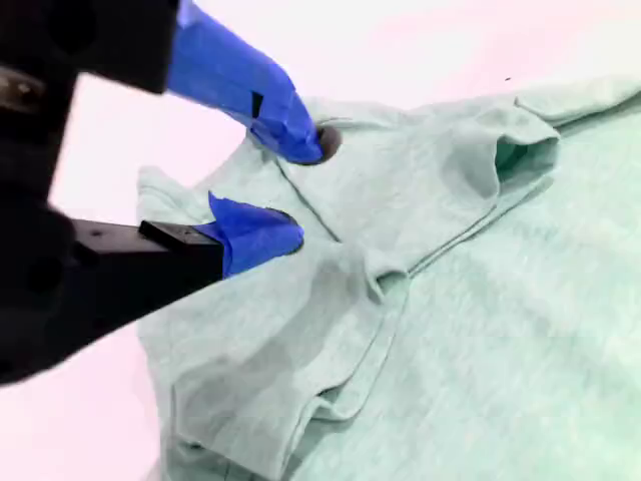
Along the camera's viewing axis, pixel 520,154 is 17.4cm out.
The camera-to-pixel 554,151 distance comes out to 16.8cm.
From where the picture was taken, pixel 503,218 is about 15.5cm away.
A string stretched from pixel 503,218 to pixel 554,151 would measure 4.3cm.
